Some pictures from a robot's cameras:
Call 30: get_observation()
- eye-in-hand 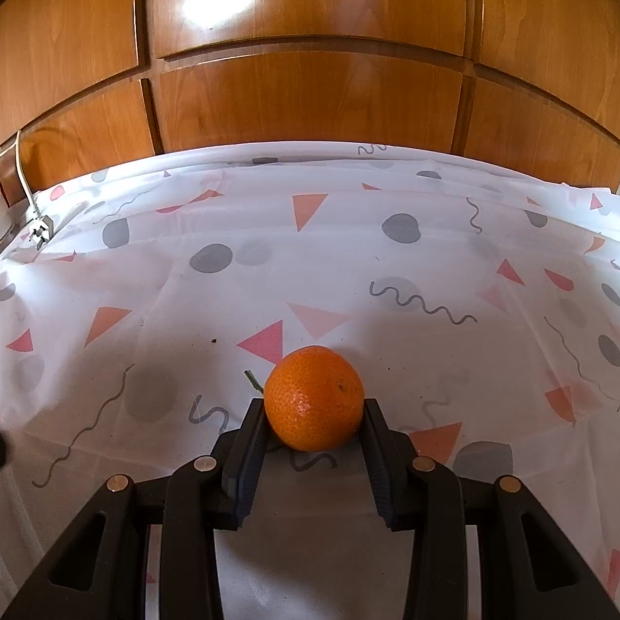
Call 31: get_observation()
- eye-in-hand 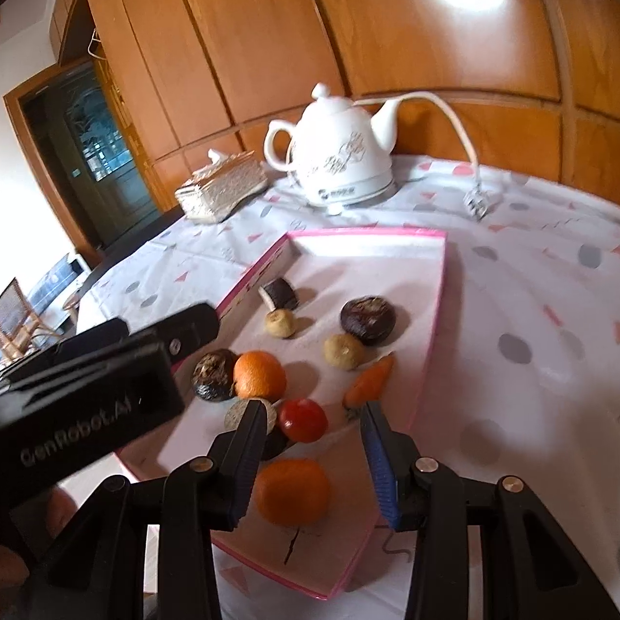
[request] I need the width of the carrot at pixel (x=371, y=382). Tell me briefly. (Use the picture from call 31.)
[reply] I'd put it at 1.9 centimeters.
